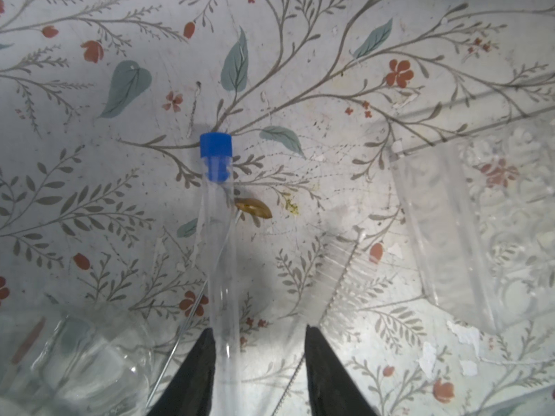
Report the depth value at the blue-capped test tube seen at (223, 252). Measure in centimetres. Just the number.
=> 12.3
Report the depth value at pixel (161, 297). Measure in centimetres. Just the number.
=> 11.9
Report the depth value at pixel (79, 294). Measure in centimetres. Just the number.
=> 11.5
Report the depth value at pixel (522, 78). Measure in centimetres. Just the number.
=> 14.3
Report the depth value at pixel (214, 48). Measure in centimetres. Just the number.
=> 12.4
